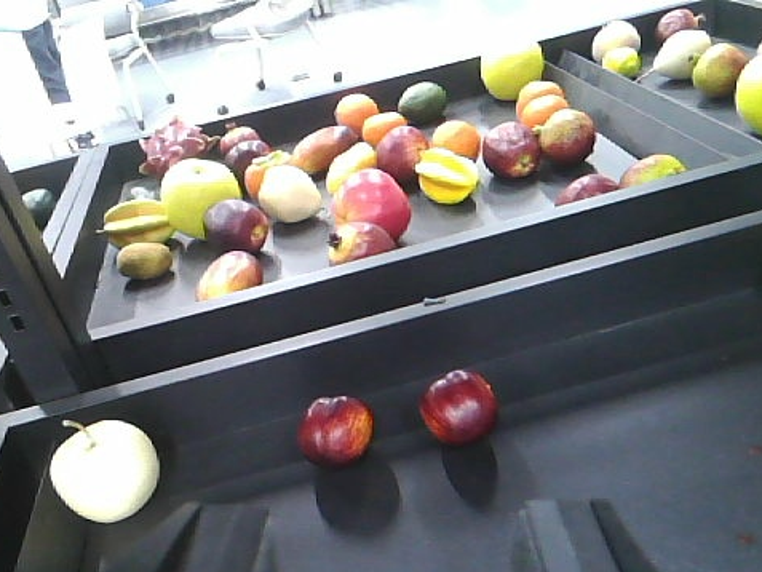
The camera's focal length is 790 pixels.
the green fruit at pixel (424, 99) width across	0.08m
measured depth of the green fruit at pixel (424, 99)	1.38m
